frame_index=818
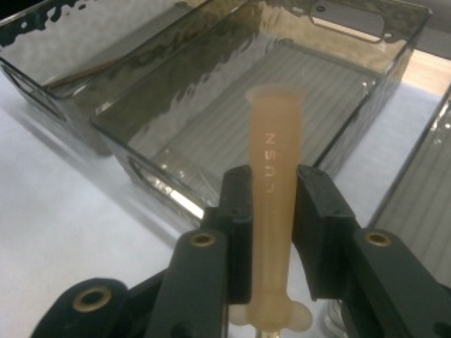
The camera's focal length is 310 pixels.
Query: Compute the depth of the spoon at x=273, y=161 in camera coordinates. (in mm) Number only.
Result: 82
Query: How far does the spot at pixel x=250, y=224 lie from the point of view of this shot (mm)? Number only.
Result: 69
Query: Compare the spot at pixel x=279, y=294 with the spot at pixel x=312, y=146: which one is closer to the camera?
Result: spot at pixel x=279, y=294
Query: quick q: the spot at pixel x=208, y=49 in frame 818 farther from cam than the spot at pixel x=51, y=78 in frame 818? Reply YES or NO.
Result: NO.
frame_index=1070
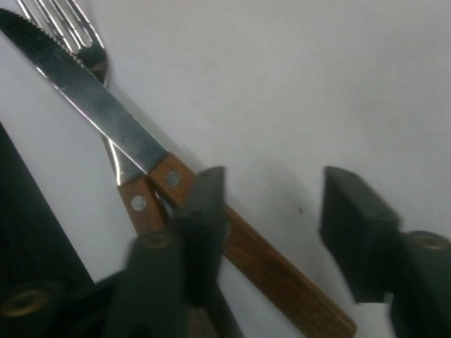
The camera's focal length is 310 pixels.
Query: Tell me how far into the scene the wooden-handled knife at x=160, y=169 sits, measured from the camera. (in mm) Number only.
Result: 130
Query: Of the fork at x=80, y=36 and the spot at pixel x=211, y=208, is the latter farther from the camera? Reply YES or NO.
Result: NO.
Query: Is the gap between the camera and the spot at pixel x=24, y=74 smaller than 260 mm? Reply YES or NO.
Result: YES.
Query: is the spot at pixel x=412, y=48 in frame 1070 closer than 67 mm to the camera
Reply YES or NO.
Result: NO.
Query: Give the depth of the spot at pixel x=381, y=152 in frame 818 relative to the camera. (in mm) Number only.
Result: 265
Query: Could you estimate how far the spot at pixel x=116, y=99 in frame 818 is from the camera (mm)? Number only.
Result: 234
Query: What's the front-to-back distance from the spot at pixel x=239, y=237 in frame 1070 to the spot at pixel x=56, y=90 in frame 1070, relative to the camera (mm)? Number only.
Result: 22
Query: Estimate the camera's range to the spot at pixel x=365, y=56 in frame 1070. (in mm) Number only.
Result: 132
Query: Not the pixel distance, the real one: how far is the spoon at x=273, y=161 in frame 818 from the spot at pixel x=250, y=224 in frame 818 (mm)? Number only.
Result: 20
